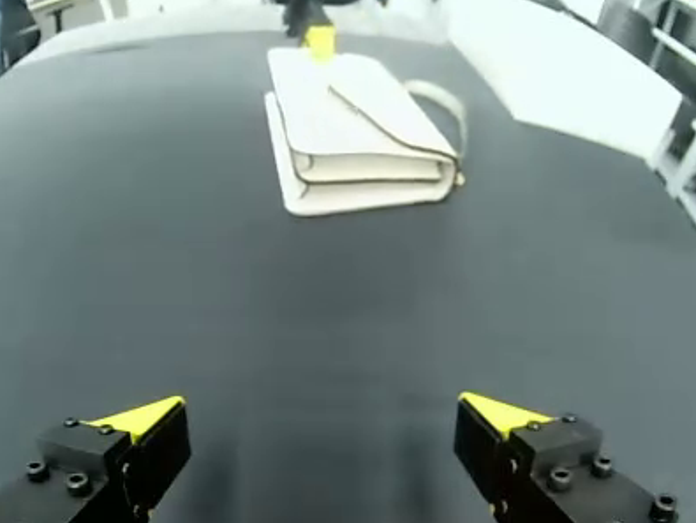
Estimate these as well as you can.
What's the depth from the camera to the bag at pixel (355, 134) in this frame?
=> 25.5 centimeters
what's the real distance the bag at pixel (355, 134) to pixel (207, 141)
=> 16.6 centimeters
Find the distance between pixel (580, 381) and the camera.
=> 22.0 centimeters
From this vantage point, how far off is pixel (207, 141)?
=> 33.6 centimeters
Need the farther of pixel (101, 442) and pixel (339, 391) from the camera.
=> Pixel (339, 391)
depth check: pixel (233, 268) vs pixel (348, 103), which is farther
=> Pixel (348, 103)
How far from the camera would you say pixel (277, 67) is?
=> 32.2 centimeters
